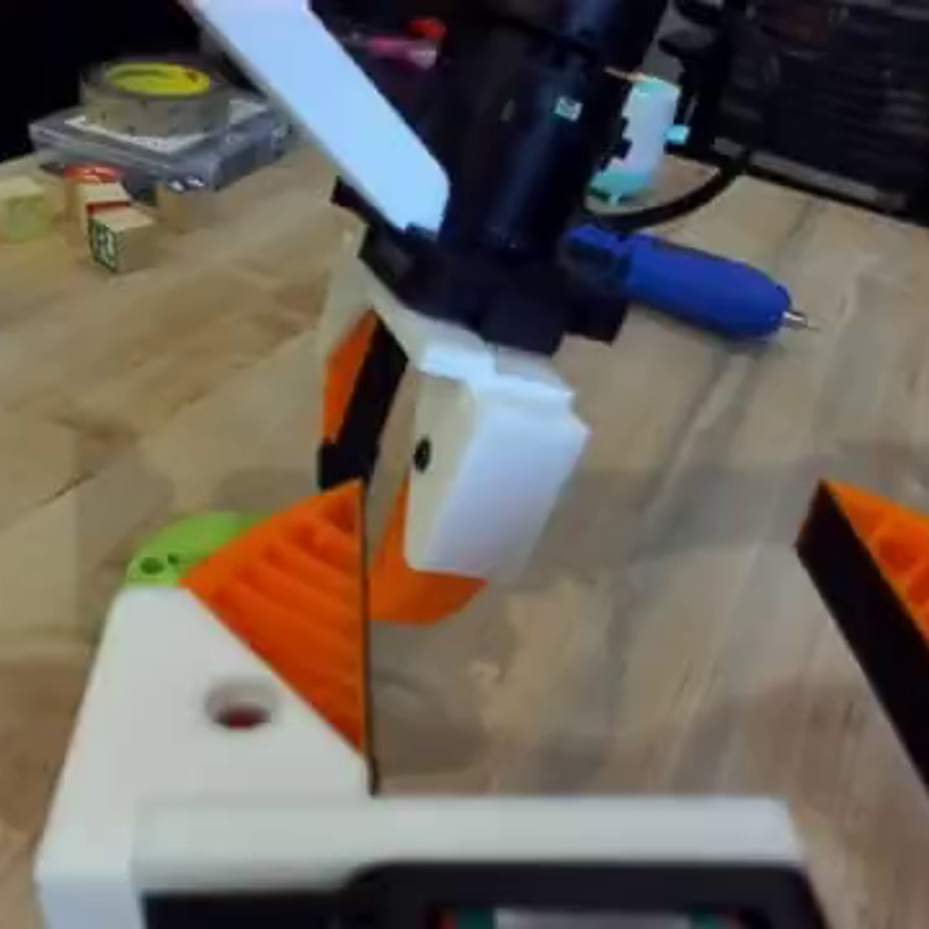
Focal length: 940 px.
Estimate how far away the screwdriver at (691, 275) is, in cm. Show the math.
True size ≈ 4.4 cm
Opposite edges: (677, 318), (699, 252)
Apparent size = √((699 - 677)² + (318 - 252)²) = 70 px
Distance = focal length · true size / apparent size = 940 · 4.4 / 70 = 59.1 cm
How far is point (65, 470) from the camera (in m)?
0.44
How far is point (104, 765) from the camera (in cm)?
10.2
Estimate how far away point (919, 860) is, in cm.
32.5
